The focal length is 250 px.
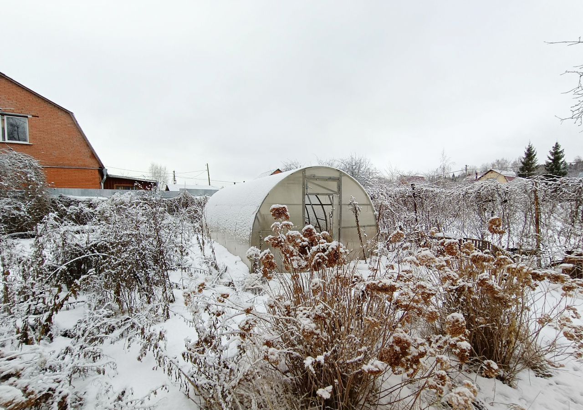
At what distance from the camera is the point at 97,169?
13.1m

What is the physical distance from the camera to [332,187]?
676 centimetres

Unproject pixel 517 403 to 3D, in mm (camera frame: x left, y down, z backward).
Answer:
(-1648, 1446, -1837)

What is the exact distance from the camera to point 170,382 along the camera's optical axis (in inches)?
82.4

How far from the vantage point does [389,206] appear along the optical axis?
290 inches

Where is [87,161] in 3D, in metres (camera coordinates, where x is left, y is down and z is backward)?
(10.25, -2.18, -12.65)

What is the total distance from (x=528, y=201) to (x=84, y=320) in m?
7.58

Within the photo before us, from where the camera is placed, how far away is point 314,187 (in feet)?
21.4

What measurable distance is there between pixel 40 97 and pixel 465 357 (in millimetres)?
17198

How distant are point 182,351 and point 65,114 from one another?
595 inches

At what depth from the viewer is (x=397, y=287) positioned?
1.62 m

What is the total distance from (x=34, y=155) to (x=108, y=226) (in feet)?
39.6

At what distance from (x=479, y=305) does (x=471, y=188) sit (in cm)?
542

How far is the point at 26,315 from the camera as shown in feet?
7.77

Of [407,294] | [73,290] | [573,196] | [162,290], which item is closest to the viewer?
[407,294]

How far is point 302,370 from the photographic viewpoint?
1.79 metres

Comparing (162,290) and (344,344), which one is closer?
(344,344)

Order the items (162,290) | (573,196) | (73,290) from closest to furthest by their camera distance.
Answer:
(73,290) < (162,290) < (573,196)

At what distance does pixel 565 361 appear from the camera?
233 cm

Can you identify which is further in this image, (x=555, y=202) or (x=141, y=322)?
(x=555, y=202)

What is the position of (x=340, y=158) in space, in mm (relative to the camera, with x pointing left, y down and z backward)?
(-4539, -4285, -23359)

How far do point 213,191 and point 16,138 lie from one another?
33.3ft

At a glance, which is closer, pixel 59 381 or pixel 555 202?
pixel 59 381
